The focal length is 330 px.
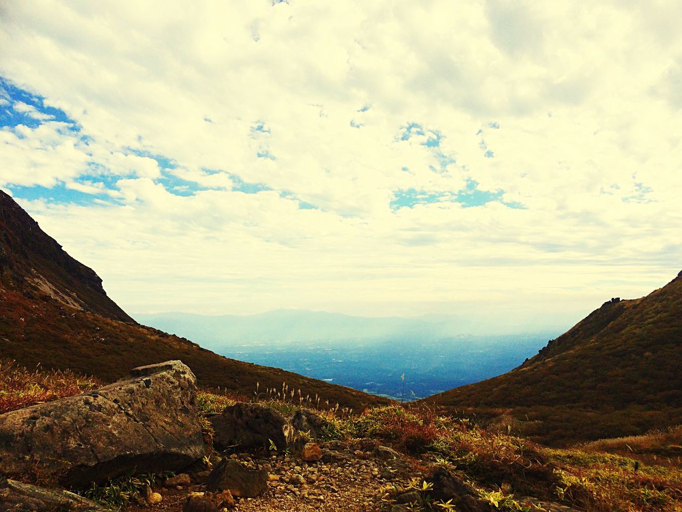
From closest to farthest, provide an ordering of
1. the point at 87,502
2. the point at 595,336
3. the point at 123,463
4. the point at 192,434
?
1. the point at 87,502
2. the point at 123,463
3. the point at 192,434
4. the point at 595,336

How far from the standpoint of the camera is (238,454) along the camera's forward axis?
845 cm

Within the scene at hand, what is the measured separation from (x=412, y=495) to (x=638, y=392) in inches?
2070

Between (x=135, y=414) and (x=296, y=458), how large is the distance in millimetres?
3970

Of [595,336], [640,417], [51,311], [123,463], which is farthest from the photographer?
[595,336]

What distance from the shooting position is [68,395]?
26.6 feet

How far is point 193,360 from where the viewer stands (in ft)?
194

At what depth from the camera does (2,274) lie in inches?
2355

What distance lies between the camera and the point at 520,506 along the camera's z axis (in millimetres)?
6289

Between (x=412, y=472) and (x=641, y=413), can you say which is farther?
(x=641, y=413)

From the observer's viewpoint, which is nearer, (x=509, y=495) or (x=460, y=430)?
(x=509, y=495)

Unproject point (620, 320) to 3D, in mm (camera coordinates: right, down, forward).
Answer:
(56326, 12941, 66750)

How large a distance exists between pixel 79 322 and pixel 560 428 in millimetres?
71041

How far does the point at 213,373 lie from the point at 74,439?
5522 centimetres

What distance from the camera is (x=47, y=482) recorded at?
5.17 meters

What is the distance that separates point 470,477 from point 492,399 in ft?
183

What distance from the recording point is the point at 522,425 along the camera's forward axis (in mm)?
37156

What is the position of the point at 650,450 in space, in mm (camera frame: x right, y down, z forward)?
(17498, 10998, 18703)

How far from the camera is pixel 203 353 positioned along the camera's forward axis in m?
67.6

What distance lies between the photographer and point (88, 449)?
596 cm

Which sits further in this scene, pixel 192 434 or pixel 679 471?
pixel 679 471

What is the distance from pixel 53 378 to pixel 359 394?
55114 mm

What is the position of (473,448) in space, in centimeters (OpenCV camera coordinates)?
(362, 524, 902)
